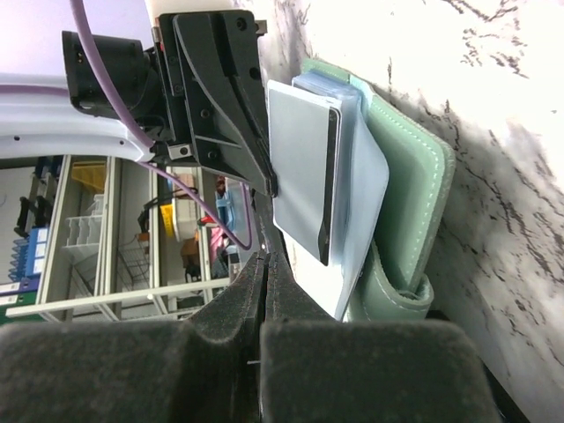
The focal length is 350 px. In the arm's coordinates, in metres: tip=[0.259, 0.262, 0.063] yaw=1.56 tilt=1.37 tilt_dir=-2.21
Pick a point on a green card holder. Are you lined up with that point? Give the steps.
Green card holder: at (394, 290)
Spot straight below the gripper: (379, 247)
Gap right in the image ≈ 0.050 m
Gap up in the image ≈ 0.006 m (measured parallel to the ground, though from here the point appears below the landing spot)
Image right, in the arm's axes = (cos(yaw), sin(yaw)) = (cos(1.56), sin(1.56)) = (0.011, 1.000)
Image up, in the arm's axes = (-sin(yaw), cos(yaw)) = (-1.000, 0.011)
Move = gap right × image right + gap up × image up = 0.050 × (0.011, 1.000) + 0.006 × (-1.000, 0.011) = (-0.005, 0.050) m
Target = tip + move = (0.259, 0.262) + (-0.005, 0.050) = (0.254, 0.312) m
Distance to move = √((-0.005)² + 0.050²) = 0.050 m
Lined up (within 0.02 m)? 0.050 ≥ 0.02, so no
